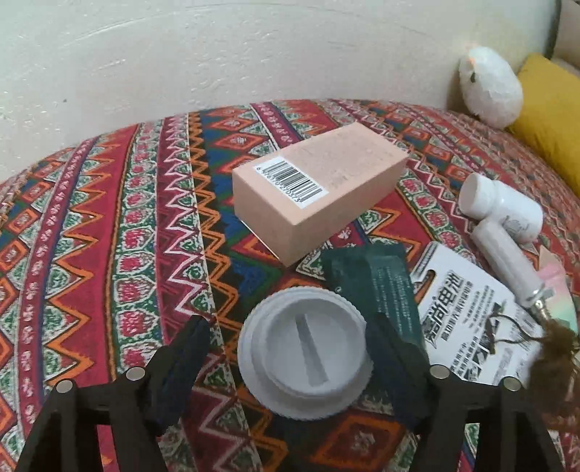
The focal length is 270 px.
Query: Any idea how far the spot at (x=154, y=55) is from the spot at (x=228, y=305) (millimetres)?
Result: 323 mm
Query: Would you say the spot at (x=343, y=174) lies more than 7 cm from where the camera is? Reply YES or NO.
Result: YES
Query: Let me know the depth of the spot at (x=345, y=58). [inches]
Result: 13.2 in
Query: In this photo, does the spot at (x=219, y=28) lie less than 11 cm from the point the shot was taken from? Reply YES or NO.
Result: NO
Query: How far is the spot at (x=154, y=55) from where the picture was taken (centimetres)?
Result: 24.6 cm
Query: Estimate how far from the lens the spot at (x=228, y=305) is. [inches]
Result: 5.1 in
